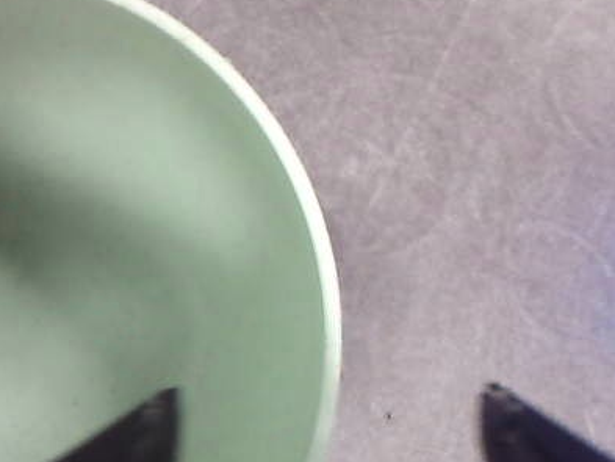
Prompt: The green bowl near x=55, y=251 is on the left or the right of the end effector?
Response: Left.

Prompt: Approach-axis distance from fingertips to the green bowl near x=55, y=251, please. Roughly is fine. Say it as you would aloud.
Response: One hundred nine millimetres.

